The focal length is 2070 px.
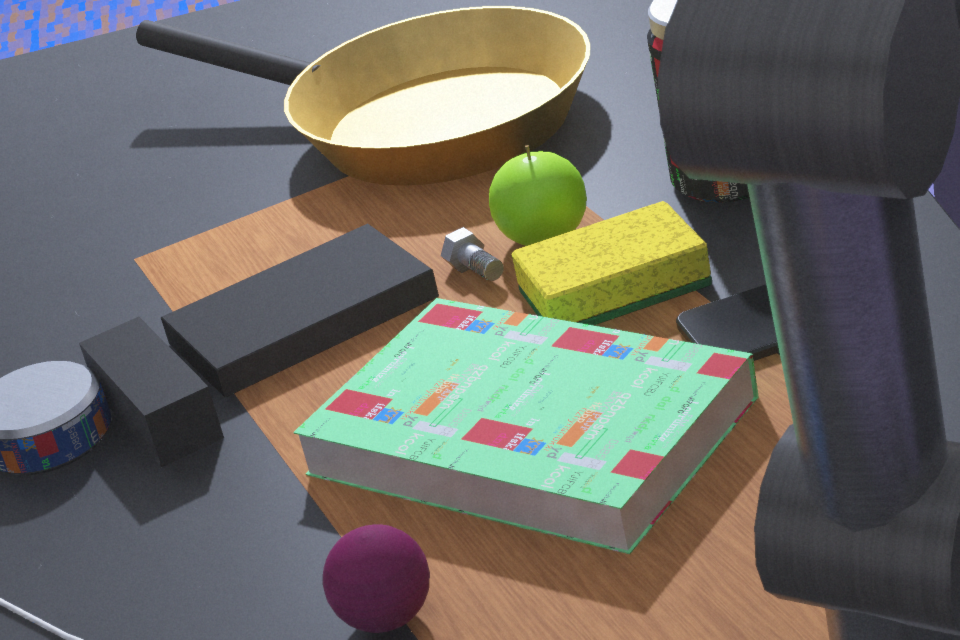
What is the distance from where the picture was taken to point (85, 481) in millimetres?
1279

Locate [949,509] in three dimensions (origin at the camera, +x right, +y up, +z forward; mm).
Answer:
(179, -72, 787)

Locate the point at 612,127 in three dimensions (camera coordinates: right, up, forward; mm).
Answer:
(100, 145, 1553)

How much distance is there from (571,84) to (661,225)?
8.63 inches

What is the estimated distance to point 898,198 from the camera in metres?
0.723

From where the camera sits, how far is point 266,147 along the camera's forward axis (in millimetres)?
1641

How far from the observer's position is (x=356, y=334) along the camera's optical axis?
1.364 metres

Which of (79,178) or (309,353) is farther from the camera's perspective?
(79,178)

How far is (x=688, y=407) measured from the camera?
3.819 ft

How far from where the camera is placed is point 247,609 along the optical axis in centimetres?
113.8

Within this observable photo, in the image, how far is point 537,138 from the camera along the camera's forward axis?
1537 mm

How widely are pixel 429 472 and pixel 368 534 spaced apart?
0.103 metres

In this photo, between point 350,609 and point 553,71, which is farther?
point 553,71

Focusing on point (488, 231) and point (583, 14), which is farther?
point (583, 14)

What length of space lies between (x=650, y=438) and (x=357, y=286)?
0.990ft

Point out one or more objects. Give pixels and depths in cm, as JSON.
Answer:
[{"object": "can", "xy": [50, 416], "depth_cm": 128.5}, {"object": "bolt", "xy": [470, 255], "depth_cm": 138.9}]

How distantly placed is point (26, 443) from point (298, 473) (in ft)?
0.581

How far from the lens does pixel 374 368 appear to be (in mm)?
1265
